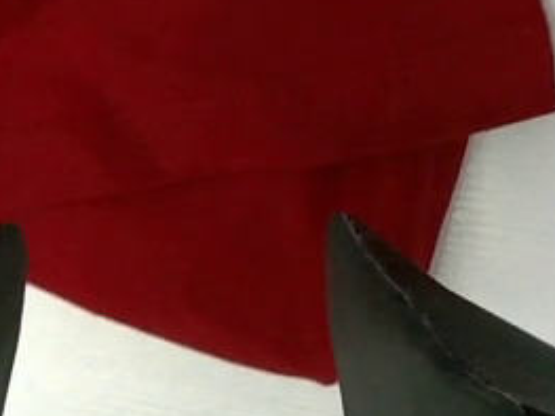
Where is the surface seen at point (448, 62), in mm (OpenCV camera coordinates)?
(42, -36, 208)

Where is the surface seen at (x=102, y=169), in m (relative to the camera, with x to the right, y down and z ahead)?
(-0.050, -0.011, 0.234)

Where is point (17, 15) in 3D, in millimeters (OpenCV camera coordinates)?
(-72, -53, 223)

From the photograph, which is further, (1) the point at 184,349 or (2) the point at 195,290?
(1) the point at 184,349

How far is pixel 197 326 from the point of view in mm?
254

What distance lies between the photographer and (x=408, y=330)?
0.315 ft

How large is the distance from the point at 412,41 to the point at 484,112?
0.082 ft

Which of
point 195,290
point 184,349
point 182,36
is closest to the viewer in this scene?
point 182,36

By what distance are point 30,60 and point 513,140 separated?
5.27 inches

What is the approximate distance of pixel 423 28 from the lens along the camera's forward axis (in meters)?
0.21

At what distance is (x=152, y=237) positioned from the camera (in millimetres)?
245

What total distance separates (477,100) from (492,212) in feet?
0.12

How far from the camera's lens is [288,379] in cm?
27.8

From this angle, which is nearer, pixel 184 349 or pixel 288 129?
pixel 288 129

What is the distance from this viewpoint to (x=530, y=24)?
0.20 metres

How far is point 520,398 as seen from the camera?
0.244 feet

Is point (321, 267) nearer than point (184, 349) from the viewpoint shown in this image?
Yes

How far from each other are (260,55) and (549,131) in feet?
0.25

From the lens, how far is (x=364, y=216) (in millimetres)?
233

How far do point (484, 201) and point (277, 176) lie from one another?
5.6 cm

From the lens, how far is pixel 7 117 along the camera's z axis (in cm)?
23.6

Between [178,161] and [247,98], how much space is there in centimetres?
2.8

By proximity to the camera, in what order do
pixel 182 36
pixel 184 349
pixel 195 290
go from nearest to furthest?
pixel 182 36
pixel 195 290
pixel 184 349
